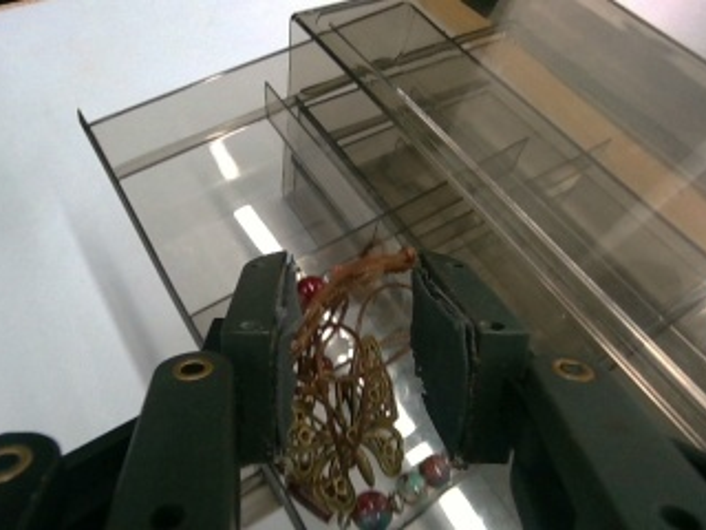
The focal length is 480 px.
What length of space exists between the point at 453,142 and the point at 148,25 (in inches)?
10.95

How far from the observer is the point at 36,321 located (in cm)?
20.6

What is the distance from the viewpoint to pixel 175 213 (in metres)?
0.245

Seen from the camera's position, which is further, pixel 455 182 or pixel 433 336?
pixel 455 182

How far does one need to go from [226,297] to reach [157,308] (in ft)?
0.105

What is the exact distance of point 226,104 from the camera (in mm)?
172

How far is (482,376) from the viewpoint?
75 mm

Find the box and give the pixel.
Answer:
(508, 166)

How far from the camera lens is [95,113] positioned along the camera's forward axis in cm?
27.5

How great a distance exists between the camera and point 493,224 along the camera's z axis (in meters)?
0.136

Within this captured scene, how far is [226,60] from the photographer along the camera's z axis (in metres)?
0.314

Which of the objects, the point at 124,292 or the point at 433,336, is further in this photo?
the point at 124,292

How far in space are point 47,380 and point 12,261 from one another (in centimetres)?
6.7

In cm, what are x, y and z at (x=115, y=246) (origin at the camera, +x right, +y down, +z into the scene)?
(-11.9, -0.9, 23.0)

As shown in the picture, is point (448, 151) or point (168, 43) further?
point (168, 43)

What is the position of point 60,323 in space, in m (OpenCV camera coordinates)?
(-0.133, 0.027, 0.207)

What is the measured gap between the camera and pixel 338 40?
167 mm

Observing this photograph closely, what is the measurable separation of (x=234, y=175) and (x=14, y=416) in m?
0.155
